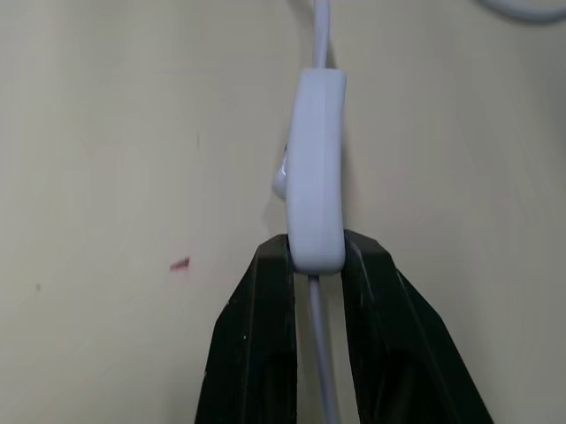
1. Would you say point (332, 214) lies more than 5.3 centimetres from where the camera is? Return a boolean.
True
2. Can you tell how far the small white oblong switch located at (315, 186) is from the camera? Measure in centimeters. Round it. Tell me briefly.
About 9 centimetres.
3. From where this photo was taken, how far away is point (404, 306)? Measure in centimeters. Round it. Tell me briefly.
7 centimetres.
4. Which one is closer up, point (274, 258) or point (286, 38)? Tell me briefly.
Point (274, 258), it seems.
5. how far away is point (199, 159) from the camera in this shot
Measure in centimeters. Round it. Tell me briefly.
13 centimetres or so.
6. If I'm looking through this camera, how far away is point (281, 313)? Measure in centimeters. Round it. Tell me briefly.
7 centimetres from the camera.
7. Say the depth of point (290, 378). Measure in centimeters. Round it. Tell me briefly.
About 6 centimetres from the camera.
